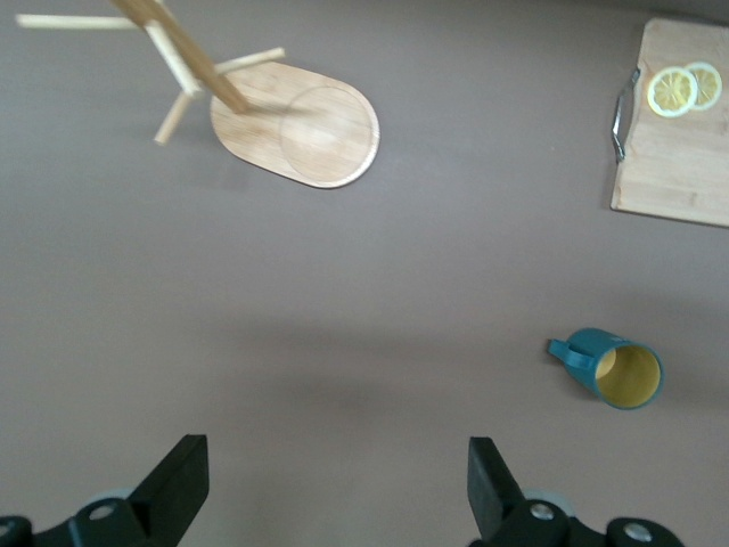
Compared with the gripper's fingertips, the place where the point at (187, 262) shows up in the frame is higher.
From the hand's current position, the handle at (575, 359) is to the right.
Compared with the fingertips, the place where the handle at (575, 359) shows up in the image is higher.
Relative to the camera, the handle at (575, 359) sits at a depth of 522 mm.
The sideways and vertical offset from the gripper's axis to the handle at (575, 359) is 257 mm to the right and 66 mm down.
